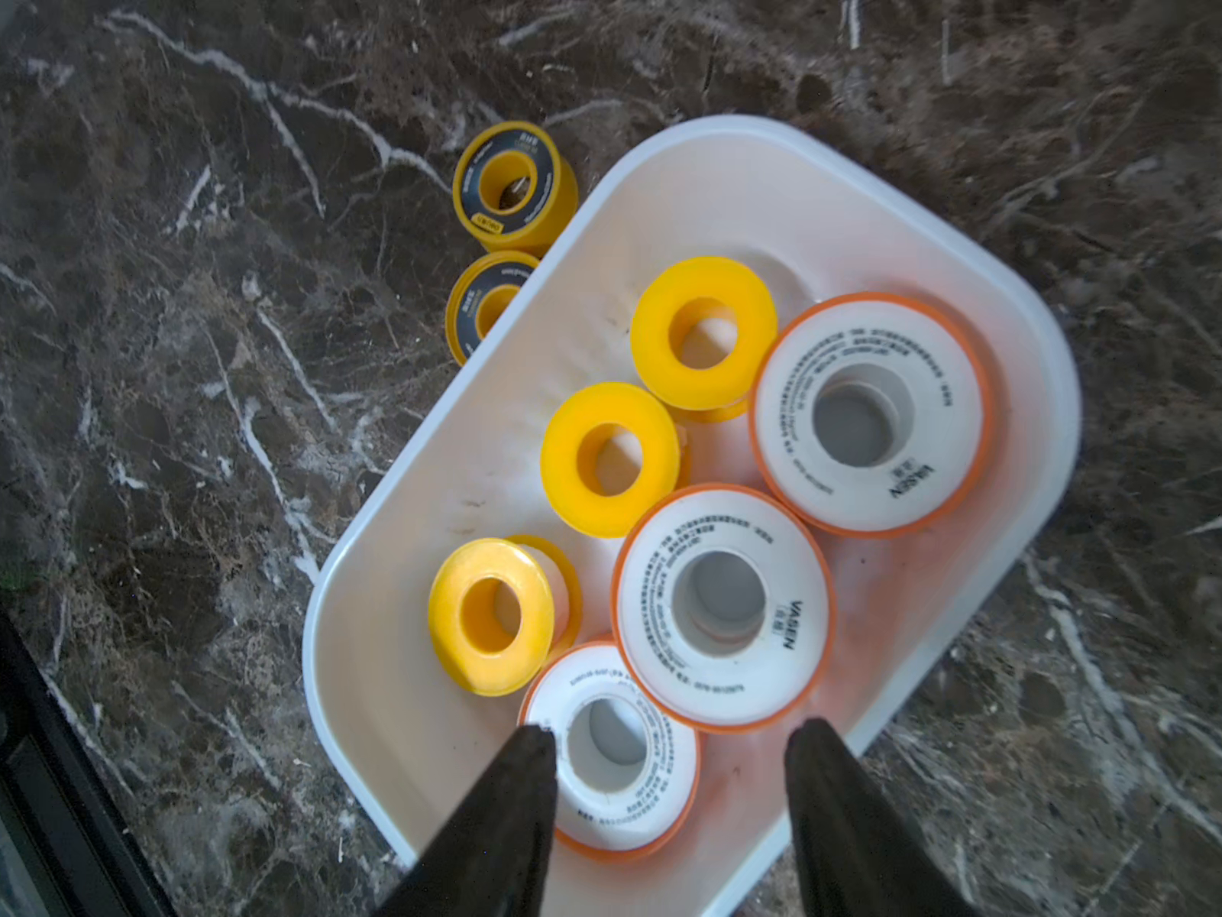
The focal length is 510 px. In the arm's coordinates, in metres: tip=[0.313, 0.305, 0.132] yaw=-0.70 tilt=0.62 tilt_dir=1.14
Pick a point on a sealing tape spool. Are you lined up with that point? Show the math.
Sealing tape spool: at (721, 578)
Spot straight below the gripper: (714, 659)
Gap right in the image ≈ 0.002 m
Gap up in the image ≈ 0.023 m
Image right, in the arm's axes = (cos(yaw), sin(yaw)) = (cos(-0.70), sin(-0.70)) = (0.765, -0.644)
Image up, in the arm's axes = (-sin(yaw), cos(yaw)) = (0.644, 0.765)
Move = gap right × image right + gap up × image up = 0.002 × (0.765, -0.644) + 0.023 × (0.644, 0.765) = (0.016, 0.016) m
New position = tip + move = (0.313, 0.305) + (0.016, 0.016) = (0.329, 0.321) m
Length of the move = √(0.016² + 0.016²) = 0.023 m
Lined up (within 0.02 m)? 0.023 ≥ 0.02, so no
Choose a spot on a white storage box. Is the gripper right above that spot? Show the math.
White storage box: at (731, 186)
Spot straight below the gripper: (714, 659)
Gap right in the image ≈ 0.007 m
Gap up in the image ≈ 0.152 m
Image right, in the arm's axes = (cos(yaw), sin(yaw)) = (cos(-0.70), sin(-0.70)) = (0.765, -0.644)
Image up, in the arm's axes = (-sin(yaw), cos(yaw)) = (0.644, 0.765)
Move = gap right × image right + gap up × image up = 0.007 × (0.765, -0.644) + 0.152 × (0.644, 0.765) = (0.103, 0.112) m
New position = tip + move = (0.313, 0.305) + (0.103, 0.112) = (0.416, 0.417) m
Length of the move = √(0.103² + 0.112²) = 0.152 m
Lined up (within 0.02 m)? 0.152 ≥ 0.02, so no
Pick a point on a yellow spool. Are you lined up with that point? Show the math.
Yellow spool: at (512, 157)
Spot straight below the gripper: (714, 659)
Gap right in the image ≈ -0.096 m
Gap up in the image ≈ 0.196 m
Image right, in the arm's axes = (cos(yaw), sin(yaw)) = (cos(-0.70), sin(-0.70)) = (0.765, -0.644)
Image up, in the arm's axes = (-sin(yaw), cos(yaw)) = (0.644, 0.765)
Move = gap right × image right + gap up × image up = -0.096 × (0.765, -0.644) + 0.196 × (0.644, 0.765) = (0.053, 0.212) m
New position = tip + move = (0.313, 0.305) + (0.053, 0.212) = (0.366, 0.517) m
Length of the move = √(0.053² + 0.212²) = 0.219 m
Lined up (within 0.02 m)? 0.219 ≥ 0.02, so no
